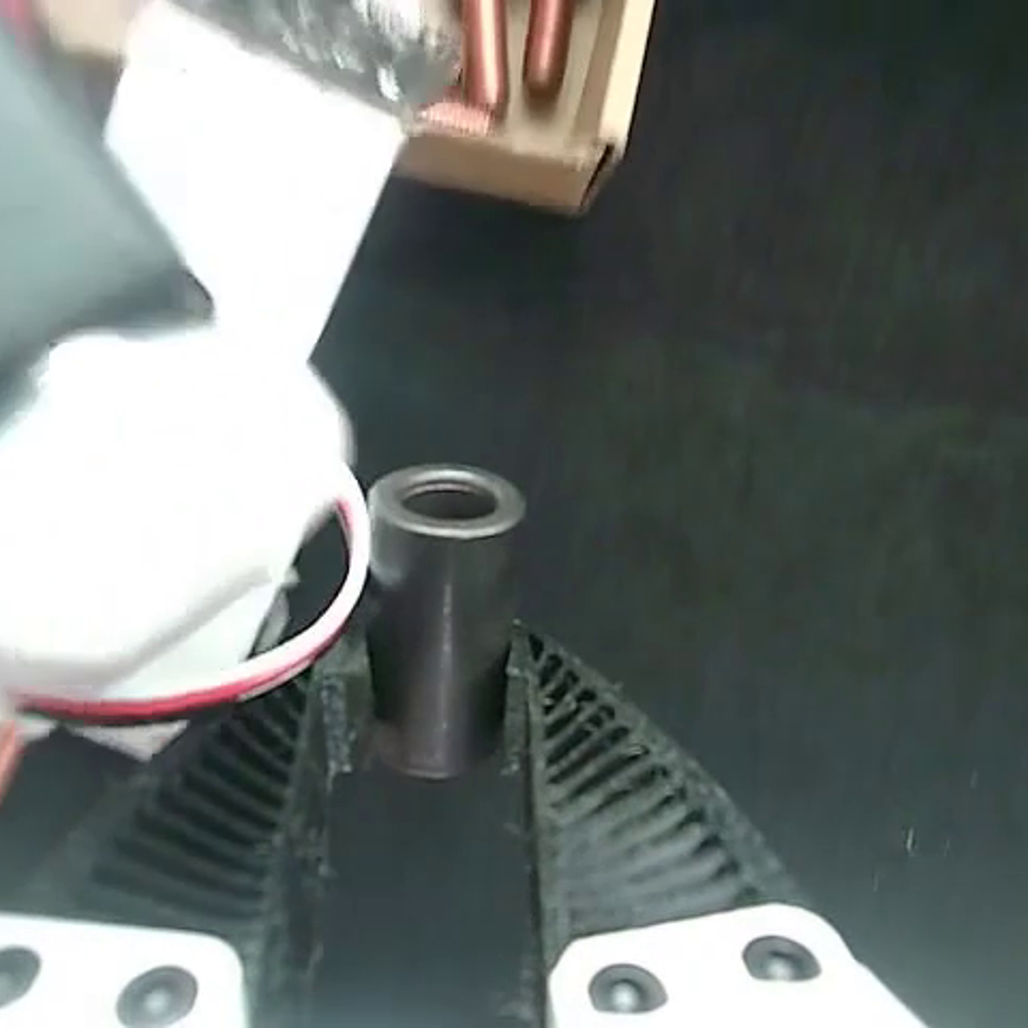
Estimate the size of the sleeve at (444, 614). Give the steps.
Physical size ≈ 4.2 cm
Edge pixels: (441, 778), (447, 464)
Apparent size = √((447 − 441)² + (778 − 464)²) = 314 px
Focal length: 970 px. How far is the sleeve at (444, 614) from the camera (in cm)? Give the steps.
Distance = focal length × physical size / apparent size = 970 × 4.2 / 314 = 13.0 cm
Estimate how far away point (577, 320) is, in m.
0.242
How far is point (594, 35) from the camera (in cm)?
23.0
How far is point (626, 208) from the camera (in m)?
0.244
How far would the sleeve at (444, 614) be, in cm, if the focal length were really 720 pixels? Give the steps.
Distance = focal length × physical size / apparent size = 720 × 4.2 / 314 = 9.6 cm
